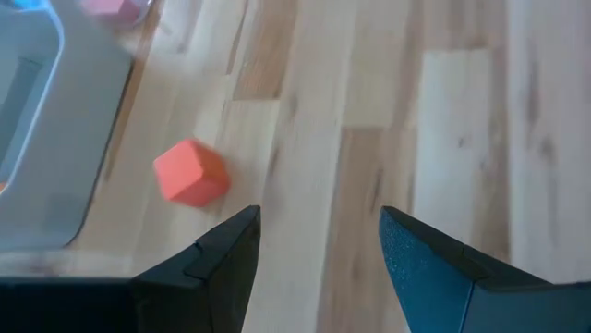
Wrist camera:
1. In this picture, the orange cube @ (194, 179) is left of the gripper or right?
left
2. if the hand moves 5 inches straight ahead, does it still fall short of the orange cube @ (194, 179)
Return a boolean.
false
